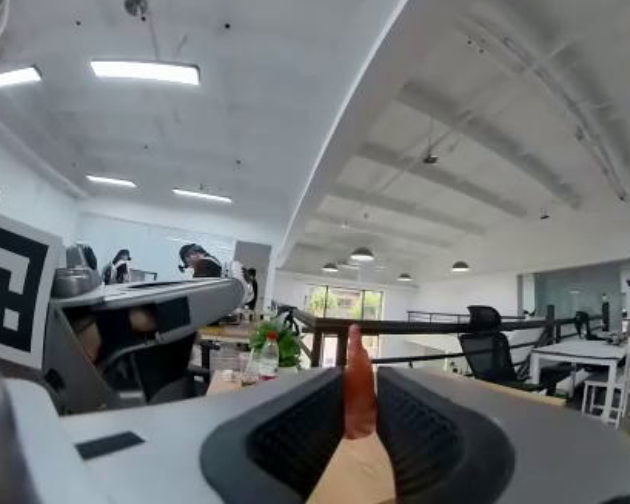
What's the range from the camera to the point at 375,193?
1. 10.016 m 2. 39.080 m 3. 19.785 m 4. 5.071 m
4
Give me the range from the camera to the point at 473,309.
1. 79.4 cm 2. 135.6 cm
2
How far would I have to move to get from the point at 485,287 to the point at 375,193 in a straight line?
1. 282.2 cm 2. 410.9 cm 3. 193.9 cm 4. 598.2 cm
2
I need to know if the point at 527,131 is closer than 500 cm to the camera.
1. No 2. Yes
2
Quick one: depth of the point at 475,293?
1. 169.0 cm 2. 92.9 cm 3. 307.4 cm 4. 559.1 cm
4
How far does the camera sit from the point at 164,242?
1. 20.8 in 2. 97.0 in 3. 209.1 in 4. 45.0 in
3
